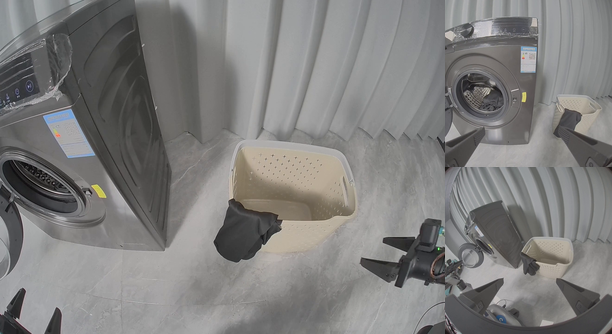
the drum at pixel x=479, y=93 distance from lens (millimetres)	636
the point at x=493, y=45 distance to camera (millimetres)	276
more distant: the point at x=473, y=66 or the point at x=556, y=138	point at x=556, y=138
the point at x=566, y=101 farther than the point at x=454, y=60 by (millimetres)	467
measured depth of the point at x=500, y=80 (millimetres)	340
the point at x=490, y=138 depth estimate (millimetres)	459
